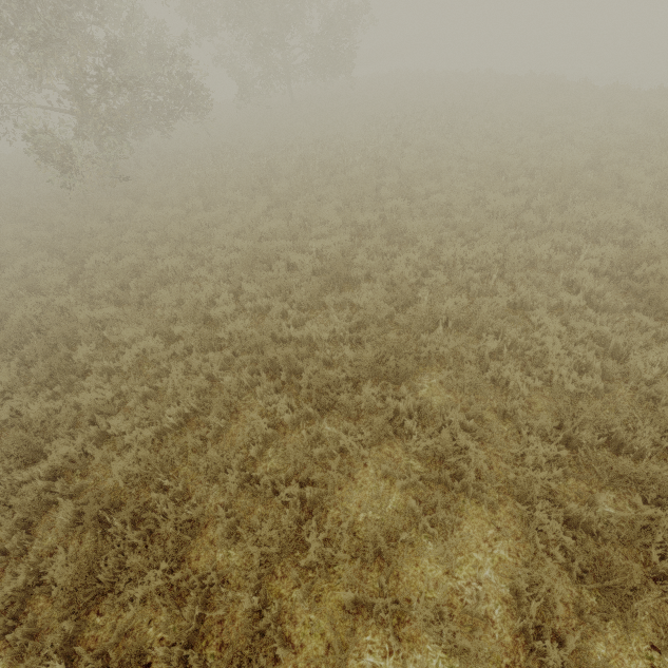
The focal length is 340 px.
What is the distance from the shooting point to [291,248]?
352 inches

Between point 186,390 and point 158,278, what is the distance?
4.51 m

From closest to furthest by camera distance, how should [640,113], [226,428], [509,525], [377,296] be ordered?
[509,525], [226,428], [377,296], [640,113]

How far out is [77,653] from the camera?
3391mm

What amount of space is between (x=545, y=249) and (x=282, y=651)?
7662 millimetres

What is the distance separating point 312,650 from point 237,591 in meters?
0.99

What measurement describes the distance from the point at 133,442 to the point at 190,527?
5.40ft

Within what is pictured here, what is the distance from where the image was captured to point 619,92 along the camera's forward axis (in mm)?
15093

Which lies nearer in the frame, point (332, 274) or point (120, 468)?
point (120, 468)

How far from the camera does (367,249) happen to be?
832cm

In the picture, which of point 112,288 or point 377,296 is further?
point 112,288

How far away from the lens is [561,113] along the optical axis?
46.3ft

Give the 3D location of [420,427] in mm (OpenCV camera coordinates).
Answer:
(1155, 1253, 4508)

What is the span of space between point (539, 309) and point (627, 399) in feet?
6.19

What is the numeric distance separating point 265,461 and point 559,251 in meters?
7.49

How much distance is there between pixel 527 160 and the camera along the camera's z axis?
10.8 metres

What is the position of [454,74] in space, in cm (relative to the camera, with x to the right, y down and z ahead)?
(897, -1937, 2514)

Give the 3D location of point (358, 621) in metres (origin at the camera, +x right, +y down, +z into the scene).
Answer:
(0.25, 2.92, 3.44)

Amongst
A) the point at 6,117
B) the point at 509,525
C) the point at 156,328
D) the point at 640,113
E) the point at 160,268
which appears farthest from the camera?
the point at 6,117

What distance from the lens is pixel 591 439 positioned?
4.16 metres

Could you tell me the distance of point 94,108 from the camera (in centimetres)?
1241

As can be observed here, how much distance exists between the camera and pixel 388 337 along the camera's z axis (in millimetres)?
5385

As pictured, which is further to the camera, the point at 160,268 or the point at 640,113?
the point at 640,113
